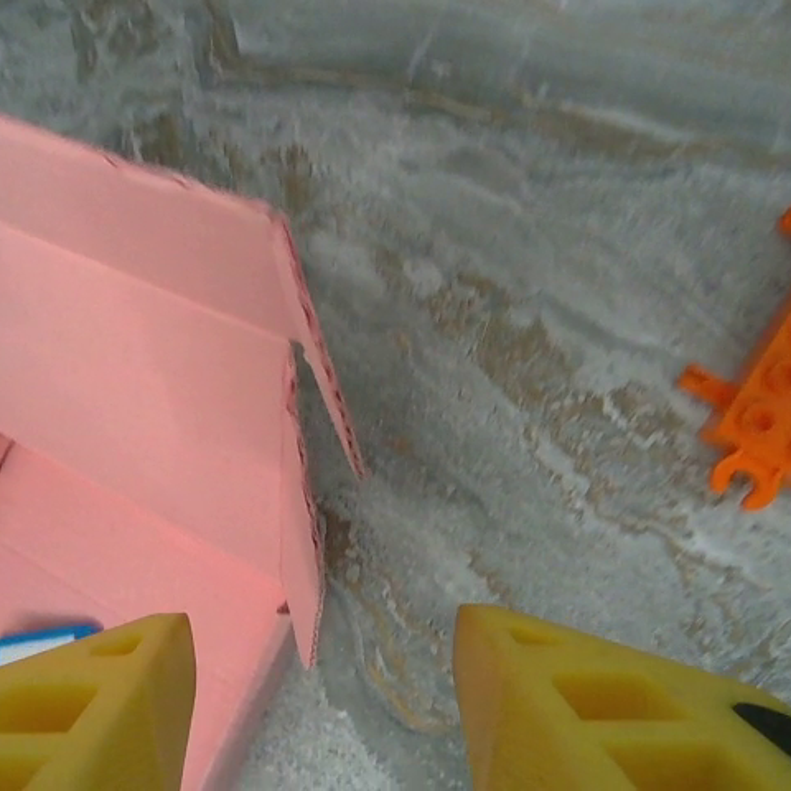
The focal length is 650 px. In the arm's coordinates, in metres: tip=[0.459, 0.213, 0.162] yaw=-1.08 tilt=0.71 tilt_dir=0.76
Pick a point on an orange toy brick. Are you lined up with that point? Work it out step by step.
Orange toy brick: at (778, 421)
Where the gripper would land if lowered straight down: (412, 588)
Error right in the image ≈ 0.113 m
Error up in the image ≈ 0.047 m
Image right, in the arm's axes = (cos(yaw), sin(yaw)) = (cos(-1.08), sin(-1.08)) = (0.471, -0.882)
Image up, in the arm's axes = (-sin(yaw), cos(yaw)) = (0.882, 0.471)
Move = error right × image right + error up × image up = 0.113 × (0.471, -0.882) + 0.047 × (0.882, 0.471) = (0.095, -0.078) m
Goal = tip + move = (0.459, 0.213) + (0.095, -0.078) = (0.554, 0.135) m
Length of the move = √(0.095² + (-0.078)²) = 0.123 m
Lined up (within 0.02 m)? 0.123 ≥ 0.02, so no
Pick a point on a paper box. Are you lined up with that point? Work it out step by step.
Paper box: at (104, 312)
Where the gripper would land if lowered straight down: (412, 588)
Error right in the image ≈ -0.057 m
Error up in the image ≈ 0.067 m
Image right, in the arm's axes = (cos(yaw), sin(yaw)) = (cos(-1.08), sin(-1.08)) = (0.471, -0.882)
Image up, in the arm's axes = (-sin(yaw), cos(yaw)) = (0.882, 0.471)
Move = error right × image right + error up × image up = -0.057 × (0.471, -0.882) + 0.067 × (0.882, 0.471) = (0.032, 0.082) m
Goal = tip + move = (0.459, 0.213) + (0.032, 0.082) = (0.491, 0.295) m
Length of the move = √(0.032² + 0.082²) = 0.088 m
Lined up (within 0.02 m)? 0.088 ≥ 0.02, so no
